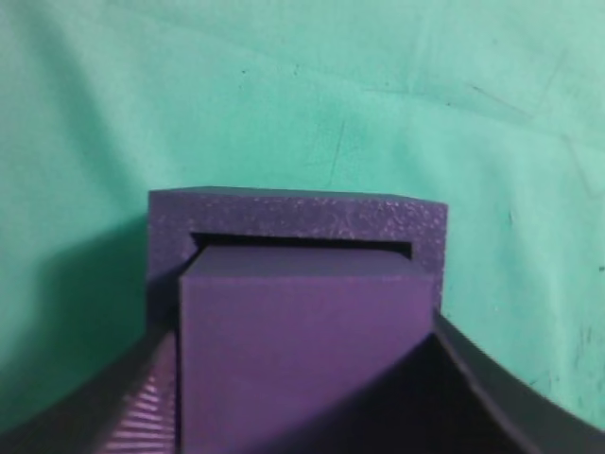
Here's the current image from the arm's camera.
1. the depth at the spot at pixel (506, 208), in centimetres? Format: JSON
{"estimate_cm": 21}
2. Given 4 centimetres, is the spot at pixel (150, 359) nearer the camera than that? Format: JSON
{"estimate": false}
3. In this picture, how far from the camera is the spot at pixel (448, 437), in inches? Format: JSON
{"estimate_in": 4}
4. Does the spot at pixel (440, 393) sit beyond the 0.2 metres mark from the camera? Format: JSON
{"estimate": false}
